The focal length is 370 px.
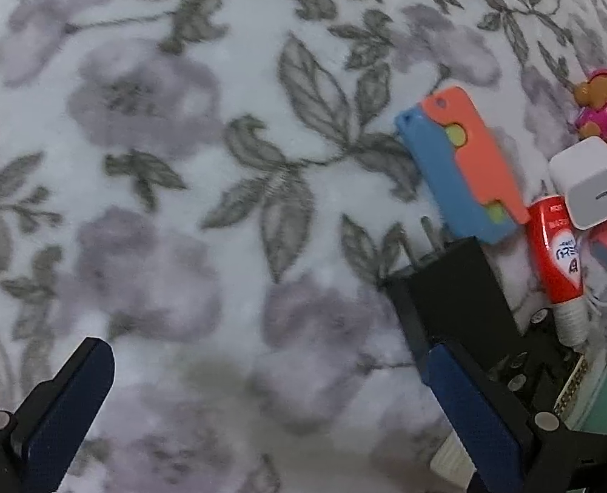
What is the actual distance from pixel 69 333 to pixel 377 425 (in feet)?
0.505

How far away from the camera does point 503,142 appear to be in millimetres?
197

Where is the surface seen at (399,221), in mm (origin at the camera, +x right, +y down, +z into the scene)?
(48, -12, 180)

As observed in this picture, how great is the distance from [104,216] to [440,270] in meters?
0.155

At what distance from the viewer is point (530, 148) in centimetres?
20.1

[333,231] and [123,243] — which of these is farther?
[333,231]

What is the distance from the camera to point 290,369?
0.163m

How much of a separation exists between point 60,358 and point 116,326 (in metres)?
0.035

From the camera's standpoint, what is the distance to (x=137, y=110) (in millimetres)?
162

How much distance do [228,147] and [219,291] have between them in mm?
68

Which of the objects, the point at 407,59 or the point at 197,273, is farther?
the point at 407,59

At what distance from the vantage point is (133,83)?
0.163m

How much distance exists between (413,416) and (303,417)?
5.8 cm

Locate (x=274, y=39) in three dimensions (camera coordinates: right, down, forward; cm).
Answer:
(-1.4, -11.3, 18.2)

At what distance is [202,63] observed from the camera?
0.172 metres

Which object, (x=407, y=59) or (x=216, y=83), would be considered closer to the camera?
(x=216, y=83)

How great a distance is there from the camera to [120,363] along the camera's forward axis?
0.147 meters

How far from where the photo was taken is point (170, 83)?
0.549ft

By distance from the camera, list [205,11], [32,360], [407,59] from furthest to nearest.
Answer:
1. [407,59]
2. [205,11]
3. [32,360]

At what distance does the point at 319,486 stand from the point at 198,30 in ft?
0.812

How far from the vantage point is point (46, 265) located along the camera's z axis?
0.144 m

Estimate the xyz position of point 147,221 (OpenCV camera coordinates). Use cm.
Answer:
(-7.1, -1.1, 15.9)

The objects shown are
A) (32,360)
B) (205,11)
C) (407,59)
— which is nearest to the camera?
(32,360)
